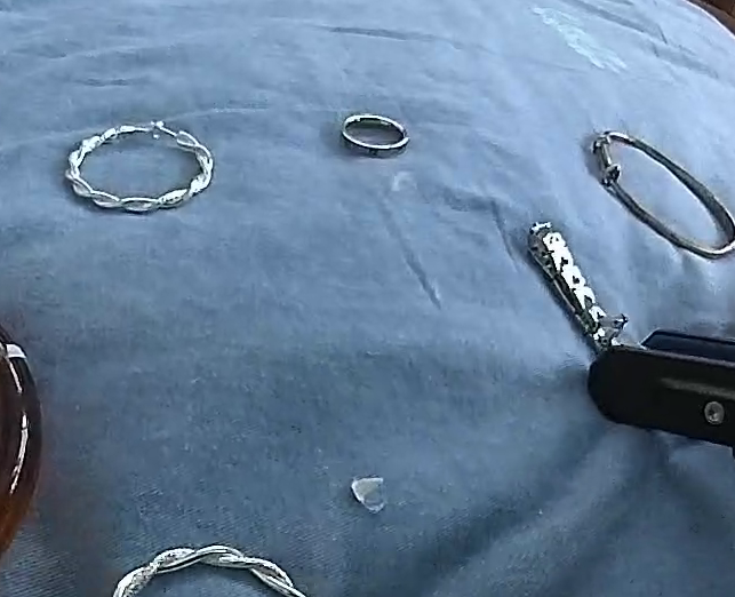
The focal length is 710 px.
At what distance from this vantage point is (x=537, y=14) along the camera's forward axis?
41.6 centimetres

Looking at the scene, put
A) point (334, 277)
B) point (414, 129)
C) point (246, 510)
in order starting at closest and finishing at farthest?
point (246, 510)
point (334, 277)
point (414, 129)

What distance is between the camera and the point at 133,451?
0.388 ft

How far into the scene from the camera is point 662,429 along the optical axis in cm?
15.3

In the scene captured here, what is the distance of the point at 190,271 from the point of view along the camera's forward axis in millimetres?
154

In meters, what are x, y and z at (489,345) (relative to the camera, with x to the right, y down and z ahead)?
(0.028, 0.010, 0.162)

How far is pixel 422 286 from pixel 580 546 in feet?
0.231

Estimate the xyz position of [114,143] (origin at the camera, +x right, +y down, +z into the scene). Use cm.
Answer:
(-6.8, -4.5, 18.5)

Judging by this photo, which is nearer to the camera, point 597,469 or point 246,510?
point 246,510

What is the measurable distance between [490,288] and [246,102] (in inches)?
3.86

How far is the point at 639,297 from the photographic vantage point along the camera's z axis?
0.198 meters

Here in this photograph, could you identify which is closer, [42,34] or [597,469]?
[597,469]

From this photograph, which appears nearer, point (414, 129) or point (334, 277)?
point (334, 277)

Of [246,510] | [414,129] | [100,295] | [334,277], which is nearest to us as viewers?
[246,510]

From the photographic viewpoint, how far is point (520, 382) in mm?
156

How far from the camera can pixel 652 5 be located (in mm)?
614

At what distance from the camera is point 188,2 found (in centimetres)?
27.8

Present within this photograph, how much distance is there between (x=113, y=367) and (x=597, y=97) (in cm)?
27.1

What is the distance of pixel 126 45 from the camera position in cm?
23.4

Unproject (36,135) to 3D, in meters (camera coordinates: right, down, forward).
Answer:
(-0.091, -0.050, 0.182)

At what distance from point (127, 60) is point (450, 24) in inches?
6.79

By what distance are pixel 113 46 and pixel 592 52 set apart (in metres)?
0.277

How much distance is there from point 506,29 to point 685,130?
10.6cm
